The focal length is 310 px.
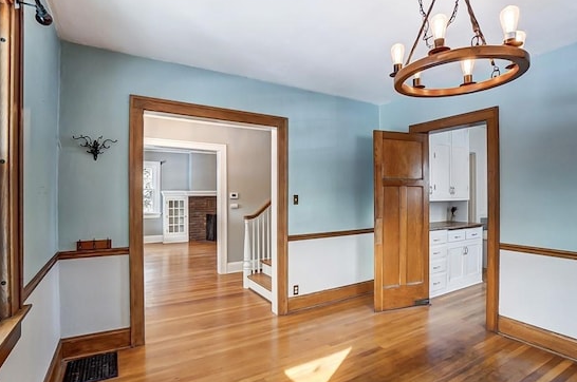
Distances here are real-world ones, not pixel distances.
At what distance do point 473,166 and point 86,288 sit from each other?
5.77 meters

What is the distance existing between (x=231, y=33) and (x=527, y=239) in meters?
2.96

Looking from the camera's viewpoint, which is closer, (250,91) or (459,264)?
(250,91)

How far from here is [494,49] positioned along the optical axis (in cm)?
127

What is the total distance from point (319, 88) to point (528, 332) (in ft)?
9.98

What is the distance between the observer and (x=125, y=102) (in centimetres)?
265

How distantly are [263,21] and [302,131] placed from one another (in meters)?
1.49

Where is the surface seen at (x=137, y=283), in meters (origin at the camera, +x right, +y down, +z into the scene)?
(-1.26, 0.78, 2.66)

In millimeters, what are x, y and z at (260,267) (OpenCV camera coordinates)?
(-398, 1108, 4541)

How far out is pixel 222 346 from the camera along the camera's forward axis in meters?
2.63

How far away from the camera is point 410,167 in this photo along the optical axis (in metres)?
3.56

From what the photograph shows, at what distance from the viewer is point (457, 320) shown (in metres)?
3.09

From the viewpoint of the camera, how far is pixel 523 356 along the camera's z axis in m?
2.41

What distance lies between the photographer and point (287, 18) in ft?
6.87

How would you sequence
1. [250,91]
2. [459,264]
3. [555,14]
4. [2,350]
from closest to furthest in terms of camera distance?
1. [2,350]
2. [555,14]
3. [250,91]
4. [459,264]

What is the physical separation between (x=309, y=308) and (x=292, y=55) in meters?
2.58

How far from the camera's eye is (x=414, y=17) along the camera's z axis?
2068 millimetres

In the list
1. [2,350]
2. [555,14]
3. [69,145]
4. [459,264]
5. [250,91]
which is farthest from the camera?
[459,264]

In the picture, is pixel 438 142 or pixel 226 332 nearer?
pixel 226 332

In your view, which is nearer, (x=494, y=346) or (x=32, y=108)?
(x=32, y=108)

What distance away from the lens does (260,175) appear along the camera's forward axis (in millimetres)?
5458

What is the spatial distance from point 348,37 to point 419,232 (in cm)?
231

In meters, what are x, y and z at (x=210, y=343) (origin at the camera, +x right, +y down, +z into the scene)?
(-0.66, 1.30, 2.69)
